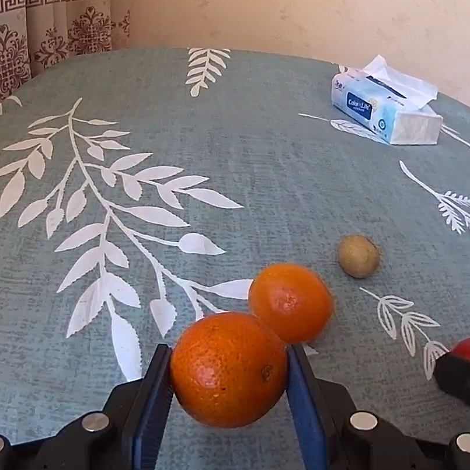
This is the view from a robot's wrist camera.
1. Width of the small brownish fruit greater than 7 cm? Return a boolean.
False
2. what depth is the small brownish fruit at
20.3 cm
